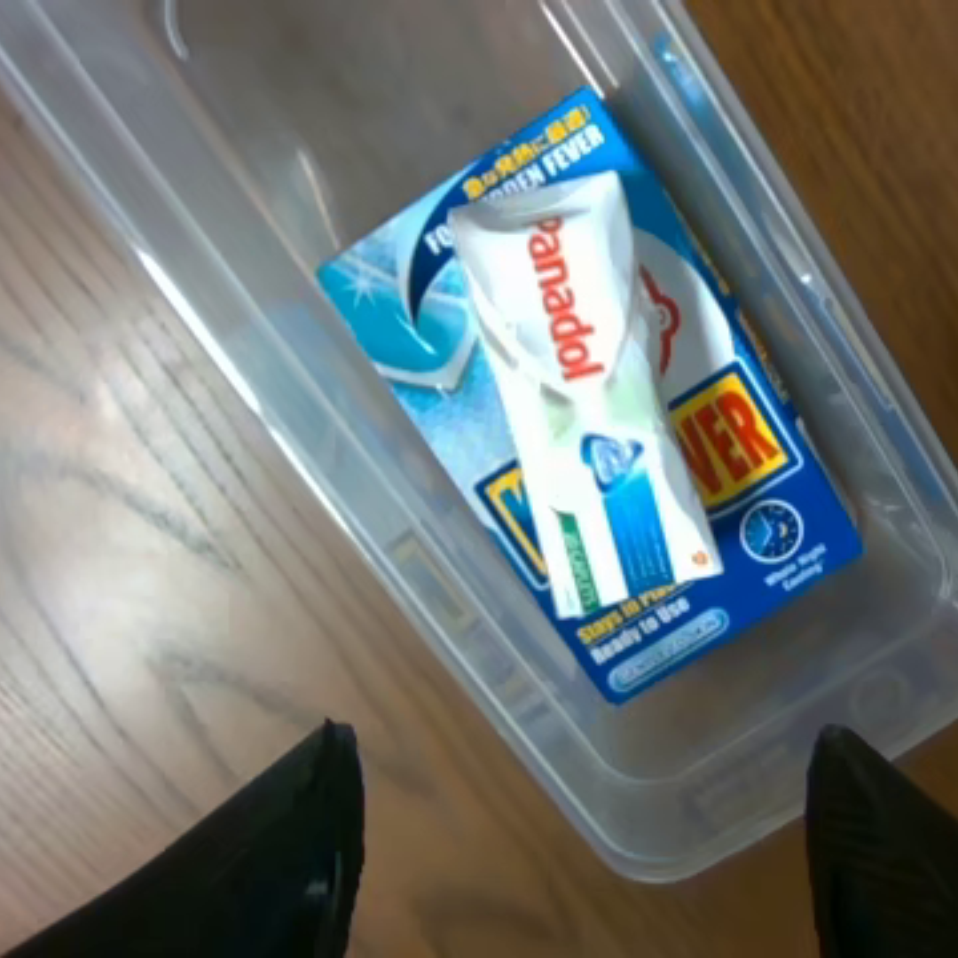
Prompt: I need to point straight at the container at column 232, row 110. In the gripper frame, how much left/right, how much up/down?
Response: left 11.6 centimeters, up 6.3 centimeters

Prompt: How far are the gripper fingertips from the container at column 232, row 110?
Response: 26.8 centimeters

